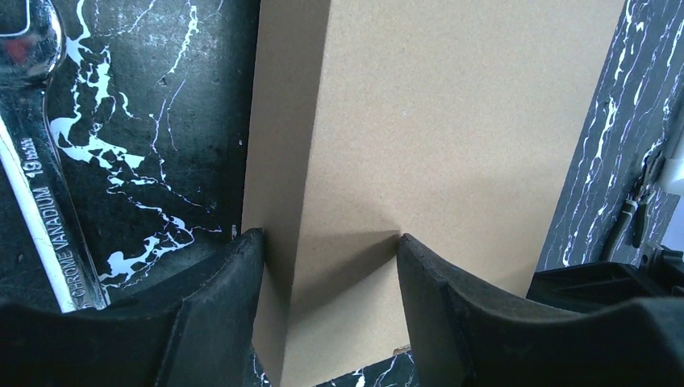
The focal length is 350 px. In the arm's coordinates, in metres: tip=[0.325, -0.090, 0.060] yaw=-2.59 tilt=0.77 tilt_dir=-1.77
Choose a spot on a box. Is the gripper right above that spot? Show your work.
Box: at (423, 96)
Going straight down, the gripper lands at: (330, 238)
Gap right in the image ≈ 0.029 m
Gap up in the image ≈ 0.059 m
Image right, in the arm's axes = (cos(yaw), sin(yaw)) = (cos(-2.59), sin(-2.59)) = (-0.852, -0.524)
Image up, in the arm's axes = (-sin(yaw), cos(yaw)) = (0.524, -0.852)
Move = gap right × image right + gap up × image up = 0.029 × (-0.852, -0.524) + 0.059 × (0.524, -0.852) = (0.006, -0.065) m
New position = tip + move = (0.325, -0.090) + (0.006, -0.065) = (0.331, -0.155) m
Distance to move = √(0.006² + (-0.065)²) = 0.065 m
Lined up (within 0.02 m)? 0.065 ≥ 0.02, so no
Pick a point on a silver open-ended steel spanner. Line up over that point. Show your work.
Silver open-ended steel spanner: at (31, 35)
Going straight down, the gripper lands at: (330, 238)
Gap right in the image ≈ -0.086 m
Gap up in the image ≈ 0.078 m
Image right, in the arm's axes = (cos(yaw), sin(yaw)) = (cos(-2.59), sin(-2.59)) = (-0.852, -0.524)
Image up, in the arm's axes = (-sin(yaw), cos(yaw)) = (0.524, -0.852)
Move = gap right × image right + gap up × image up = -0.086 × (-0.852, -0.524) + 0.078 × (0.524, -0.852) = (0.114, -0.021) m
New position = tip + move = (0.325, -0.090) + (0.114, -0.021) = (0.439, -0.111) m
Distance to move = √(0.114² + (-0.021)²) = 0.116 m
Lined up already (within 0.02 m)? 0.116 ≥ 0.02, so no
